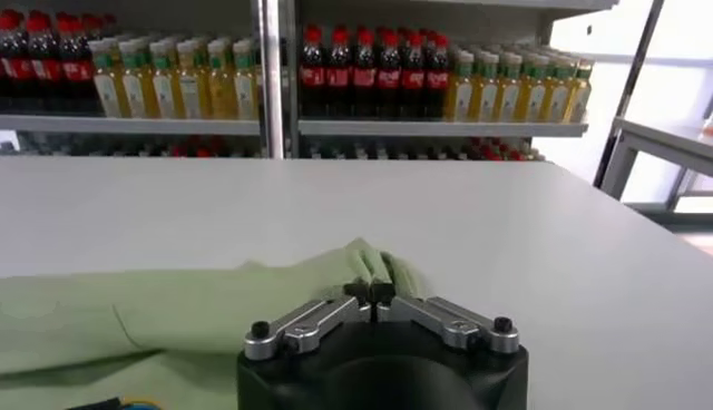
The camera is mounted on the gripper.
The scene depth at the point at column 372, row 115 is 1.089 m.
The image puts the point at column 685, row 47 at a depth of 1.680 m.
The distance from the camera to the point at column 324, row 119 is 1.057 m.
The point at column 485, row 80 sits 1.061 m from the camera.
